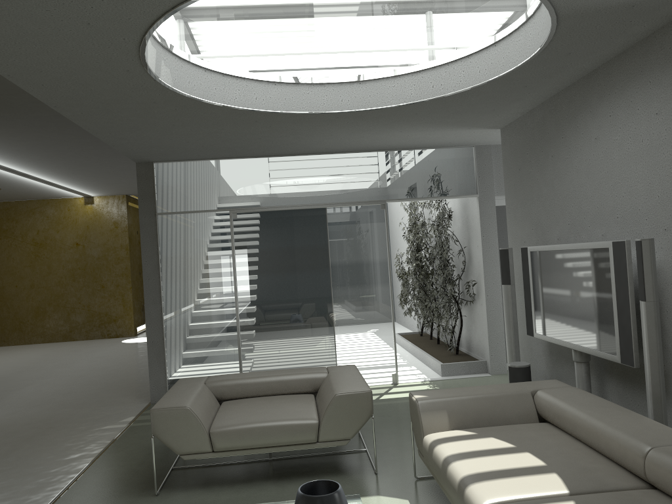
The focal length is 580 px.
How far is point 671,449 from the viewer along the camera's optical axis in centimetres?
244

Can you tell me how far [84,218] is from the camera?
1341 cm

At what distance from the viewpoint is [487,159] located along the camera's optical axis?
22.5 feet

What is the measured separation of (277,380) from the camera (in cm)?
461

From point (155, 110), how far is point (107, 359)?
683cm

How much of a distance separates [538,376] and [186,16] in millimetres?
4295

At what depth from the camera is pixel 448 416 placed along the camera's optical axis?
11.5ft

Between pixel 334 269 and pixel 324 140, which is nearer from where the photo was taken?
pixel 324 140

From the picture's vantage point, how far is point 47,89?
3.80 meters

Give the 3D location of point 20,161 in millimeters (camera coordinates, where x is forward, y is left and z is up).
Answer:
(8938, 4853, 1396)

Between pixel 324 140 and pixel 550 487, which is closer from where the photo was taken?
pixel 550 487

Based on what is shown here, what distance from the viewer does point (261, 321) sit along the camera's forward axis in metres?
6.57

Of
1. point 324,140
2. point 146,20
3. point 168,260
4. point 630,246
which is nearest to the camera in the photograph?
point 146,20

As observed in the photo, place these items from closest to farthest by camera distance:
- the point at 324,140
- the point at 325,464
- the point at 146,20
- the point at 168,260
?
1. the point at 146,20
2. the point at 325,464
3. the point at 324,140
4. the point at 168,260

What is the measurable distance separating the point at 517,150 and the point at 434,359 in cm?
288

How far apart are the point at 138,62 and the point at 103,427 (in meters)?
3.72

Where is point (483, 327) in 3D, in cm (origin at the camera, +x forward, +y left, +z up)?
(697, -176, -90)

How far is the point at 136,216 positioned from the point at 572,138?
11915 mm

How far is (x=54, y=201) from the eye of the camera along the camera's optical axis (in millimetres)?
13361

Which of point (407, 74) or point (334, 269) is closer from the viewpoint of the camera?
point (407, 74)

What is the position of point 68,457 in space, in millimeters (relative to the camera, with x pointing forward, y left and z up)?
(4763, 2189, -1678)

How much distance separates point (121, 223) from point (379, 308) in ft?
28.9

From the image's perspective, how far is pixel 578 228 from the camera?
4.54 m
